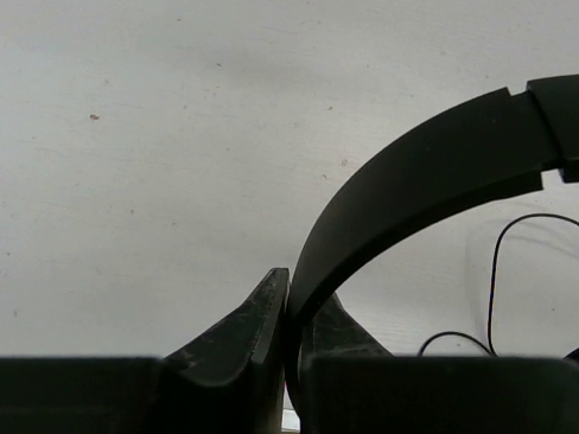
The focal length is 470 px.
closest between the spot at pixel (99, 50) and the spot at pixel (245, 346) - the spot at pixel (245, 346)
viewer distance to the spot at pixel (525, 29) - 0.38 meters
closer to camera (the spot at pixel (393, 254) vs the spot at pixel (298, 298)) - the spot at pixel (298, 298)
